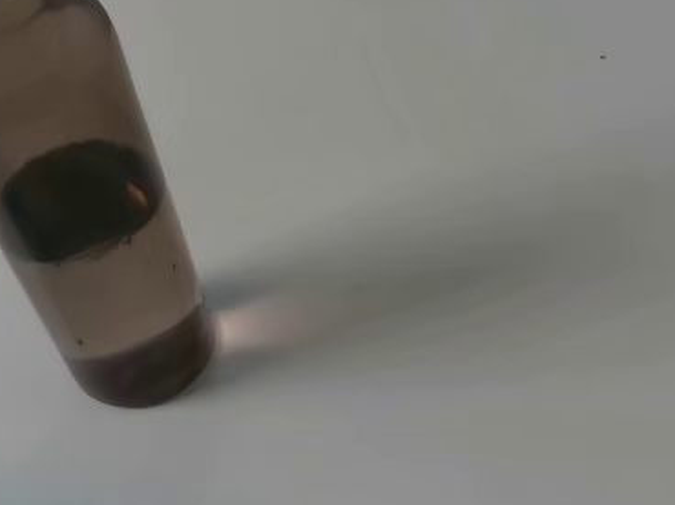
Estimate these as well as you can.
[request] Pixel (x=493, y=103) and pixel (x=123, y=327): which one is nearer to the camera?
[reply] pixel (x=123, y=327)
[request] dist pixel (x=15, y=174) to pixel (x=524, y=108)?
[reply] 281 millimeters
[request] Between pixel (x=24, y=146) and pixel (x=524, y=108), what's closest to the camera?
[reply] pixel (x=24, y=146)
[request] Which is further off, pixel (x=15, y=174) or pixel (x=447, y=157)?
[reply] pixel (x=447, y=157)
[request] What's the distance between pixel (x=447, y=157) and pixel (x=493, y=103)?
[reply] 43 millimeters
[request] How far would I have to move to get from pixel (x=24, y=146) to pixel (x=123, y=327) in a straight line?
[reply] 98 millimeters
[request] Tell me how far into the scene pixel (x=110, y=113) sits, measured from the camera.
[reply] 334 millimeters
